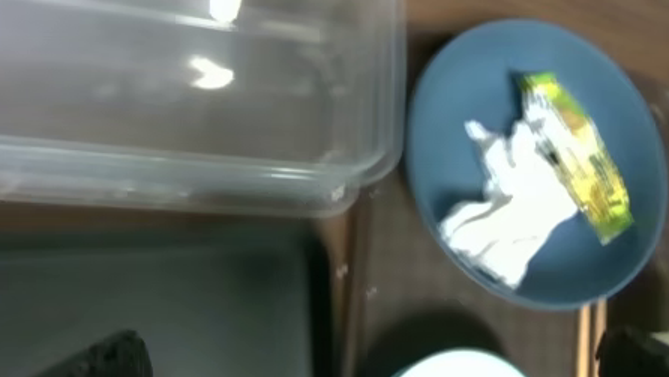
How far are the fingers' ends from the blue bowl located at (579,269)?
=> roughly 29.0 centimetres
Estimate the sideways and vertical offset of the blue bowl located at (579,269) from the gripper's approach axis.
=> 14.7 centimetres to the right / 13.5 centimetres down
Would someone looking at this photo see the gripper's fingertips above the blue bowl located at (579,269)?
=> no
